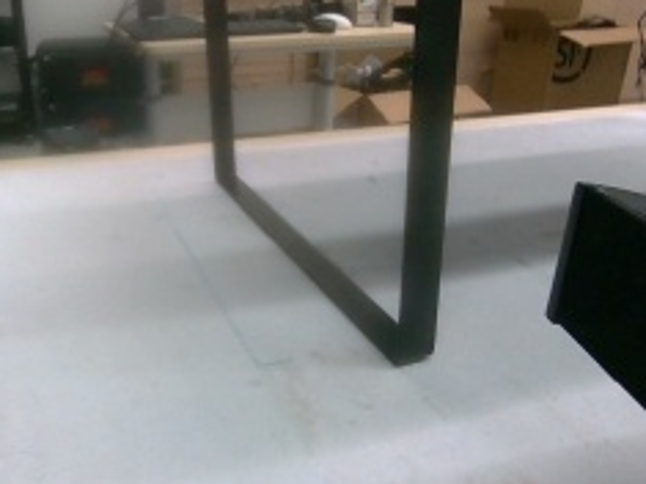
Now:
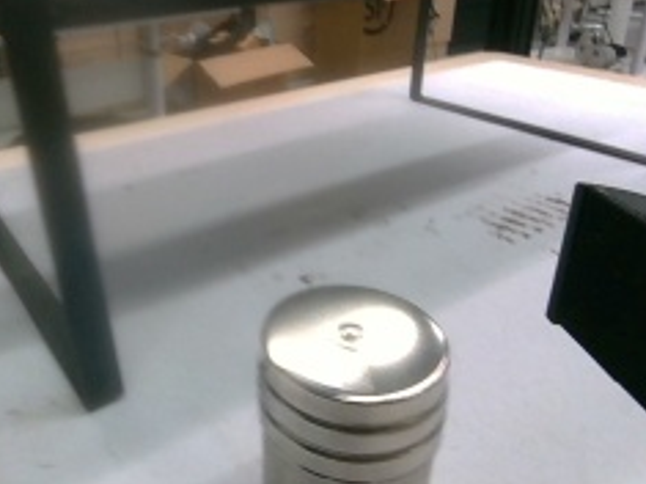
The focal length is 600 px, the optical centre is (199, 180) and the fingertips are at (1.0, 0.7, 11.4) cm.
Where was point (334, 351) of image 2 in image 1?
out of view
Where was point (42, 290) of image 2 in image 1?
[314, 253]
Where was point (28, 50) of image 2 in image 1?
out of view
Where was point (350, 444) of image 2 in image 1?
out of view
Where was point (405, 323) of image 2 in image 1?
out of view
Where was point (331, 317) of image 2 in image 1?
out of view
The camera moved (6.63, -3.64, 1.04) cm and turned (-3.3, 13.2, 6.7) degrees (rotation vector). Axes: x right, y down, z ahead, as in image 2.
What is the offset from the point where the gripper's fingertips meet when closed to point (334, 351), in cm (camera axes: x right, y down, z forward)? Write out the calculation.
Same point in image 1: out of view, so can't triangulate
Estimated depth: about 12.8 cm
Right of the camera = (x - centre x) * depth / focal length = (334 - 199) * 12.8 / 600 = 2.9 cm
Down from the camera = (y - centre y) * depth / focal length = (351 - 180) * 12.8 / 600 = 3.6 cm
From the fingertips = (right, down, depth) - fingertips = (2.9, 3.6, 12.8) - (1.0, 0.7, 11.4) = (1.9, 2.9, 1.4) cm
If I closed now, would that point be between the fingertips? no
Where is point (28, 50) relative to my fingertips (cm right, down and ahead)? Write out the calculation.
Same point in image 1: out of view, so can't triangulate
Estimated depth: about 16.1 cm
Right of the camera = (x - centre x) * depth / focal length = (28 - 199) * 16.1 / 600 = -4.6 cm
Down from the camera = (y - centre y) * depth / focal length = (50 - 180) * 16.1 / 600 = -3.5 cm
From the fingertips = (right, down, depth) - fingertips = (-4.6, -3.5, 16.1) - (1.0, 0.7, 11.4) = (-5.6, -4.2, 4.7) cm
If I closed now, would that point be between the fingertips? no
